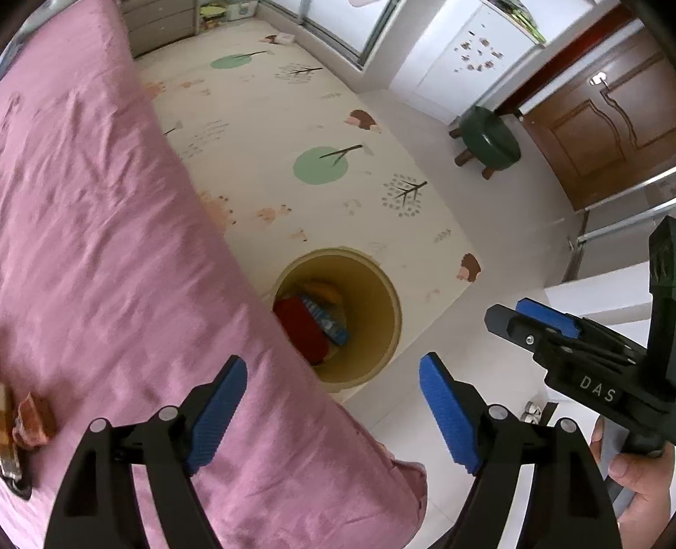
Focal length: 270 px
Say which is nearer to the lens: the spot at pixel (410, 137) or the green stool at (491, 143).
green stool at (491, 143)
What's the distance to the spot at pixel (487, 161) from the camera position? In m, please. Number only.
1.053
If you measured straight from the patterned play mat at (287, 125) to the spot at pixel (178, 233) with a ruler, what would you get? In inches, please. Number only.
33.5
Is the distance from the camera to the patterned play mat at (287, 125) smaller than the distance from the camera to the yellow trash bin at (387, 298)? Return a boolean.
False
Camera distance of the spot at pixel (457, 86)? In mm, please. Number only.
962
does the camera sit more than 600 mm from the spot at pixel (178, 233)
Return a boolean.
False
